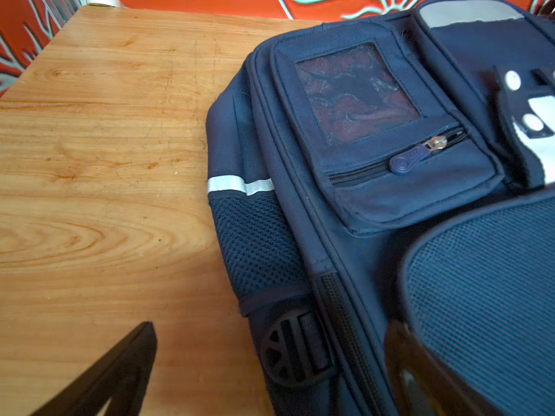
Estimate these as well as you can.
which farther the spot at pixel (225,344) vs the spot at pixel (43,59) ... spot at pixel (43,59)
which farther the spot at pixel (174,114) vs the spot at pixel (207,251) ... spot at pixel (174,114)
which farther the spot at pixel (363,344) vs the spot at pixel (442,62) ... spot at pixel (442,62)
the spot at pixel (143,220) distance to camera (inches) ... 7
